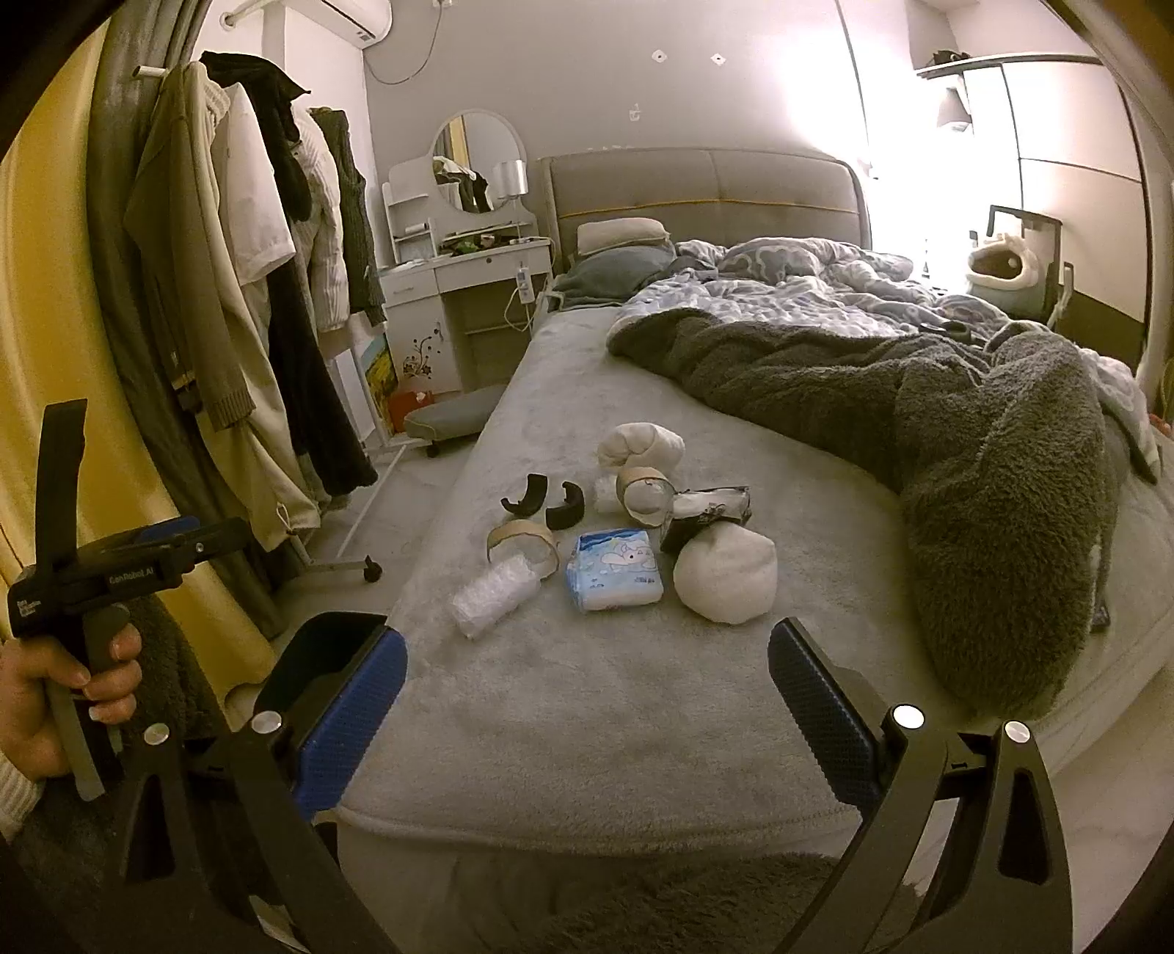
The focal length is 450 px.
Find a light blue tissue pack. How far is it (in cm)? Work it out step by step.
Position in the image: (613, 571)
Endpoints: (566, 576), (656, 563)
Size in the image = √((656 − 566)² + (576 − 563)²) = 91 px
Actual size ≈ 6.2 cm
Distance = focal length × actual size ÷ size in the image = 450 × 6.2 ÷ 91 = 30.7 cm
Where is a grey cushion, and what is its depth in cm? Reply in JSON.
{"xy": [462, 415], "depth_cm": 157.3}
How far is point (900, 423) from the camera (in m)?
0.297
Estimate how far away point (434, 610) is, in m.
0.321
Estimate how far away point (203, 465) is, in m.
0.662
